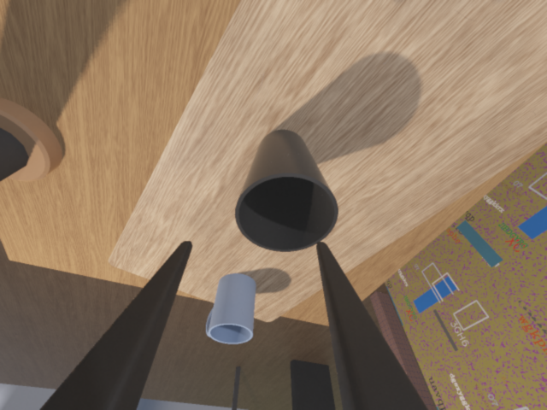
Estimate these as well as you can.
Please tell me the depth of the cup at (285, 199) as seen from the camera.
261 millimetres
Please tell me the depth of point (149, 38) as seen from the camera.
216 millimetres
Please tell me the depth of the mug at (232, 310) as seen from the camera.
368 millimetres
Please tell me the depth of point (300, 358) as seen from the camera.
2507 millimetres
Please tell me the depth of point (521, 394) as seen from the camera.
399 millimetres
Please tell me the depth of point (314, 155) as seen from the camera.
283 millimetres
Compute the depth of point (467, 78) in camera coordinates.
232 millimetres
